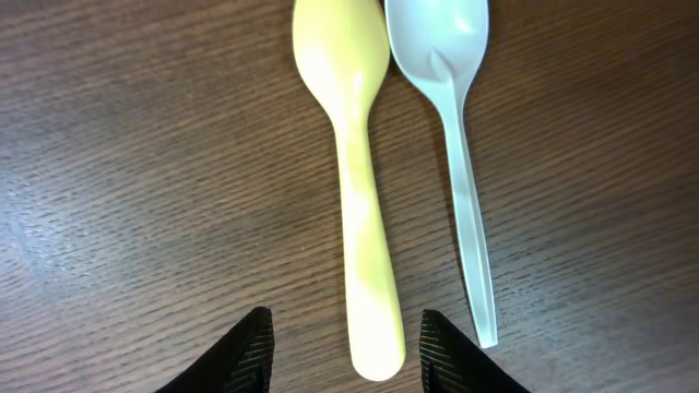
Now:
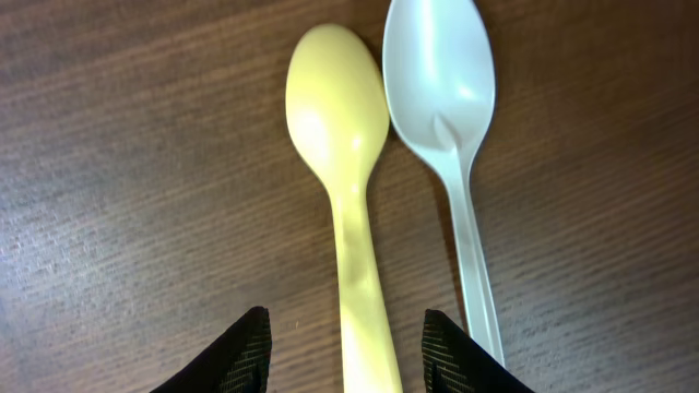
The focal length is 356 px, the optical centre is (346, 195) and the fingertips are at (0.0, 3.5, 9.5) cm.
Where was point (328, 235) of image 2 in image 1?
[332, 164]
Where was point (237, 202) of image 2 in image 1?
[246, 132]
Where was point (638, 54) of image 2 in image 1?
out of view
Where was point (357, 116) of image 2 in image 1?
[360, 50]
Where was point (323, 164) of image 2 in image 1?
[328, 96]
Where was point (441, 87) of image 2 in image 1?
[439, 23]
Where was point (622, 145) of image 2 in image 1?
[604, 83]
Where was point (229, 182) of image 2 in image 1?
[239, 114]
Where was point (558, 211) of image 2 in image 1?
[544, 144]
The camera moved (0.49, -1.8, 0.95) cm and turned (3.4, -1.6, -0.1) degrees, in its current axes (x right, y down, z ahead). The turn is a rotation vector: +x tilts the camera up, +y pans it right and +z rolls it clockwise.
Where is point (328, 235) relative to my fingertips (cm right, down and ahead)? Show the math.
In image 1: (332, 164)
Lens distortion: small
With the camera's turn undone = (332, 164) rotated by (-3.4, 1.6, 0.1) degrees = (342, 185)
Shift in y = 185 - 235 = -50 px
Pixels from centre = 185 - 195 = -10 px
Depth = (focal length * move down - pixels from centre * move ahead) / shift = (356 * (-1.8) - (-10) * 0.95) / (-50) = (-640.8 - (-9.5)) / (-50) = -631.3 / (-50) = 12.6 cm
Right of the camera = (x - centre x) * depth / focal length = (328 - 346) * 12.6 / 356 = -0.6 cm
Down from the camera = (y - centre y) * depth / focal length = (235 - 195) * 12.6 / 356 = 1.4 cm
Offset = (right, down, depth) - fingertips = (-0.6, 1.4, 12.6) - (0.0, 3.5, 9.5) = (-0.6, -2.1, 3.1) cm
If I closed now, would that point be between the fingertips? no
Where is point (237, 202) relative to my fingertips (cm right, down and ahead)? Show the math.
In image 1: (246, 132)
Lens distortion: small
With the camera's turn undone = (246, 132) rotated by (-3.4, 1.6, 0.1) degrees = (258, 154)
Shift in y = 154 - 202 = -48 px
Pixels from centre = 154 - 195 = -41 px
Depth = (focal length * move down - pixels from centre * move ahead) / shift = (356 * (-1.8) - (-41) * 0.95) / (-48) = (-640.8 - (-38.95)) / (-48) = -601.85 / (-48) = 12.5 cm
Right of the camera = (x - centre x) * depth / focal length = (237 - 346) * 12.5 / 356 = -3.8 cm
Down from the camera = (y - centre y) * depth / focal length = (202 - 195) * 12.5 / 356 = 0.2 cm
Offset = (right, down, depth) - fingertips = (-3.8, 0.2, 12.5) - (0.0, 3.5, 9.5) = (-3.8, -3.3, 3.0) cm
If I closed now, would that point be between the fingertips? no
